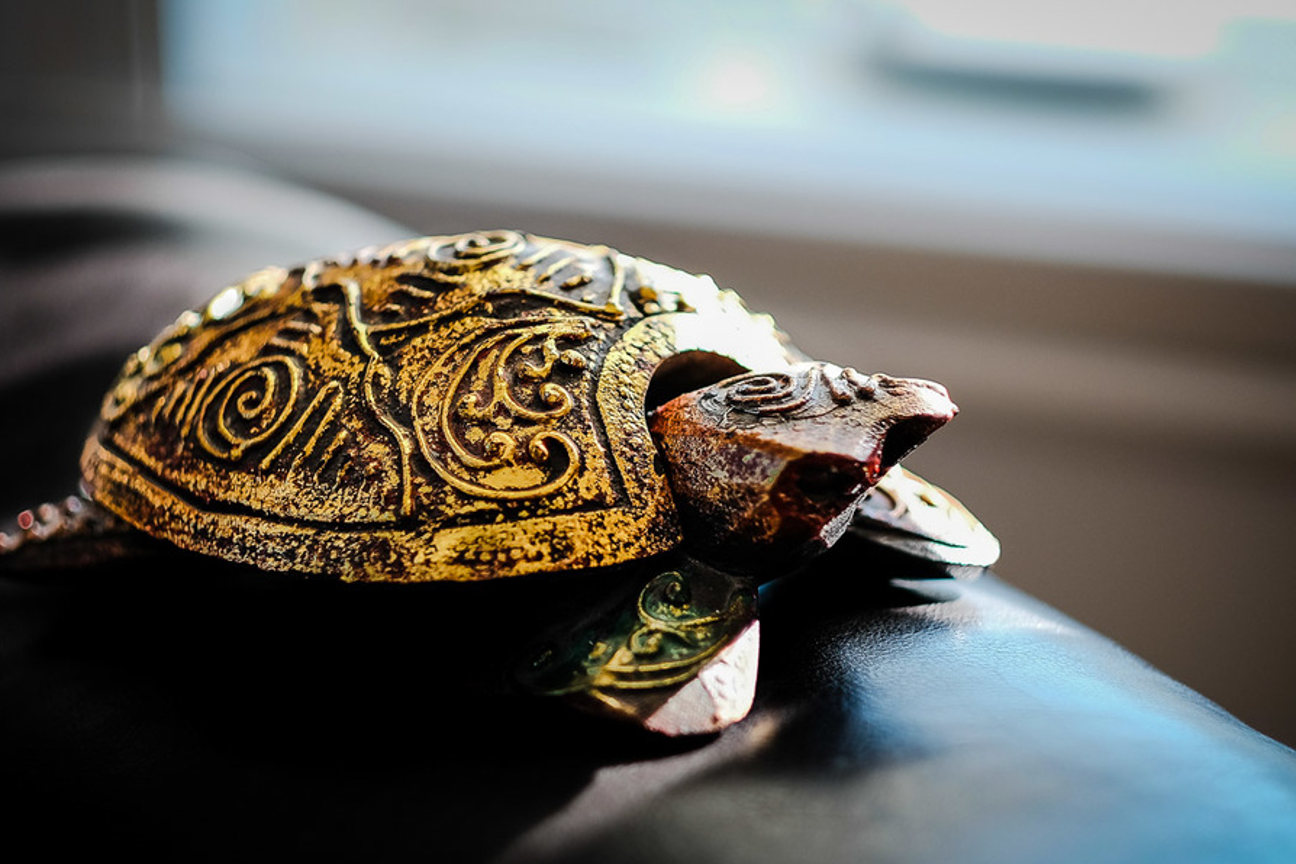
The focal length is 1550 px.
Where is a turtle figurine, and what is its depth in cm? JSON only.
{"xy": [511, 455], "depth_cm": 18.5}
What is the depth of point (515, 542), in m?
0.181
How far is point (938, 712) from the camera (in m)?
0.187
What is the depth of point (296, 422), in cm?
19.5
